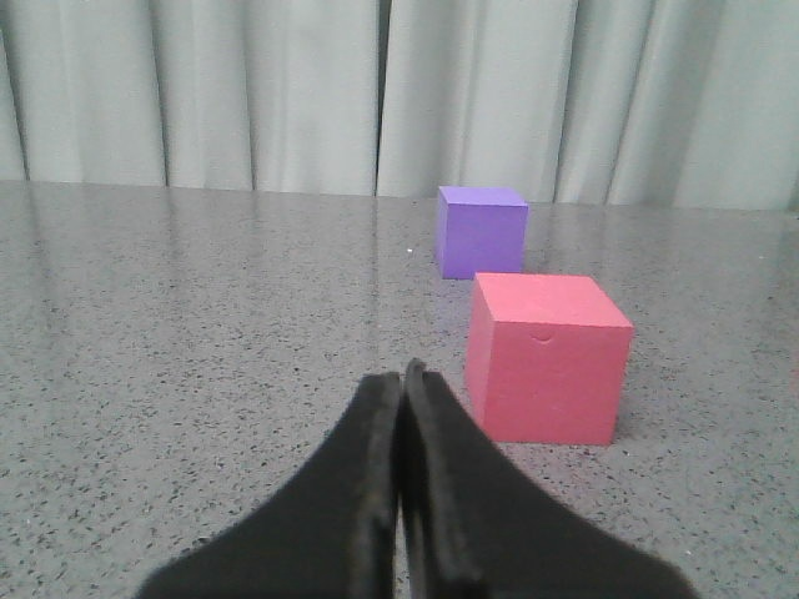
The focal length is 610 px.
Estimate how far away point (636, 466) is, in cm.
26.6
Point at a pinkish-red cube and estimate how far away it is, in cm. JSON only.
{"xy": [547, 350], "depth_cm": 26.2}
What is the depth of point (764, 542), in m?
0.227
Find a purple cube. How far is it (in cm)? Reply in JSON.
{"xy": [481, 219], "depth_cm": 45.5}
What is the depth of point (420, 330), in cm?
38.3
